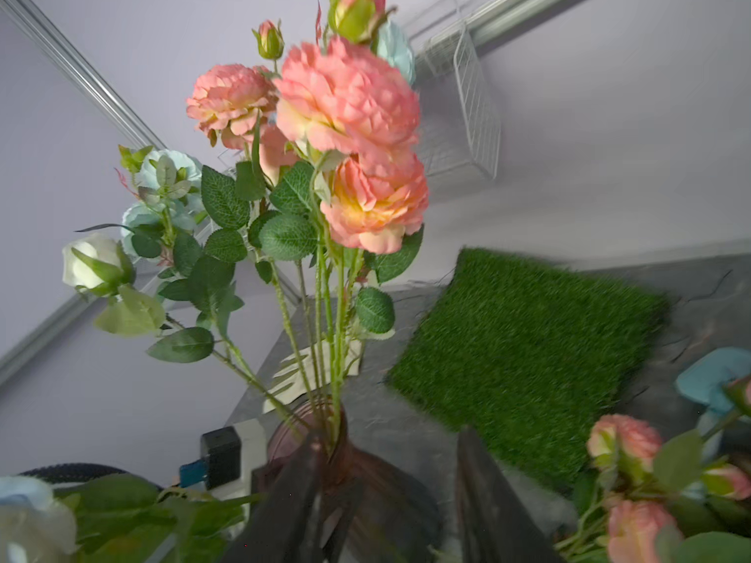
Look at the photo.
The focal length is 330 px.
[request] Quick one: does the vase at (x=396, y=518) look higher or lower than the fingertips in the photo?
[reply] In the photo, the vase at (x=396, y=518) appears lower than the fingertips.
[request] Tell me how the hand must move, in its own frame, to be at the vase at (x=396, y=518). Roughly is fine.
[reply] It's 0.01 m to the right, 0.33 m down and 0.15 m forward in the gripper's frame.
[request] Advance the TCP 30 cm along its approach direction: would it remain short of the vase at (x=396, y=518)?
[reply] No.
